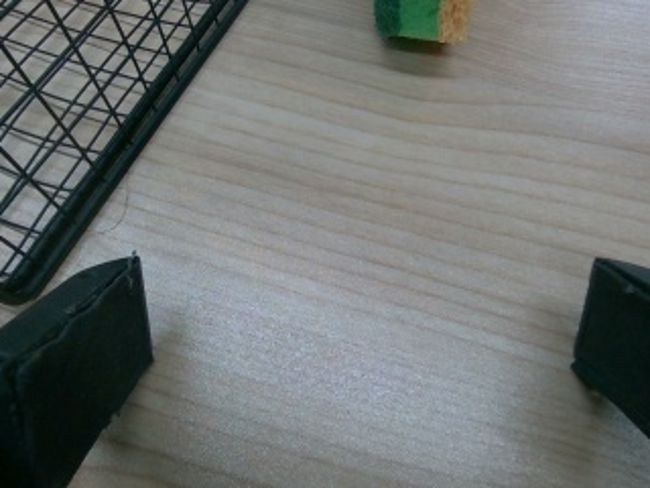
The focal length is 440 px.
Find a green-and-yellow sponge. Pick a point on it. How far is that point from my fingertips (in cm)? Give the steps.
Where the fingertips would meet: at (357, 269), depth: about 11.2 cm
Green-and-yellow sponge: at (407, 25), depth: about 12.3 cm
Forward = object depth - fingertip depth = 12.3 - 11.2 = 1.1 cm
Right of the fingertips: about 1.5 cm
Down from the fingertips: about -6.7 cm
Distance = sqrt(forward^2 + right^2 + down^2) = sqrt(1.1^2 + 1.5^2 + (-6.7)^2) = 7.0 cm
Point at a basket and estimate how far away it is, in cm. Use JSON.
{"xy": [11, 135], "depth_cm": 12.2}
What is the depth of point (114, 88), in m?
0.130
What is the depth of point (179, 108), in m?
0.127
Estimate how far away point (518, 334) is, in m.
0.096
